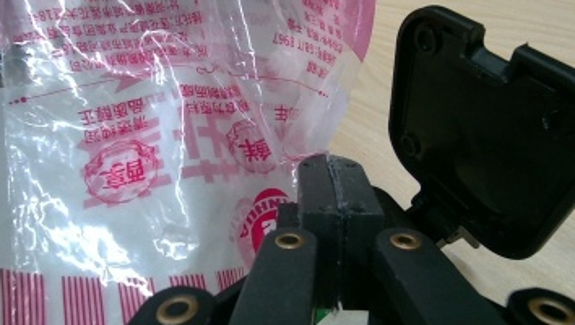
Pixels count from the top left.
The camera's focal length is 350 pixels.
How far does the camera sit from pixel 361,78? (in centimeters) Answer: 32.5 cm
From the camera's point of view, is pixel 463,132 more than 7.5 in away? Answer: No
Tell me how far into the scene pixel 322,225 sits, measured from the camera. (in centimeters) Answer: 8.2 cm
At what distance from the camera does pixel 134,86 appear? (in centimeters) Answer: 13.0 cm
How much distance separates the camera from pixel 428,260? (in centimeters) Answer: 6.7 cm
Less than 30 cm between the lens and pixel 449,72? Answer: Yes
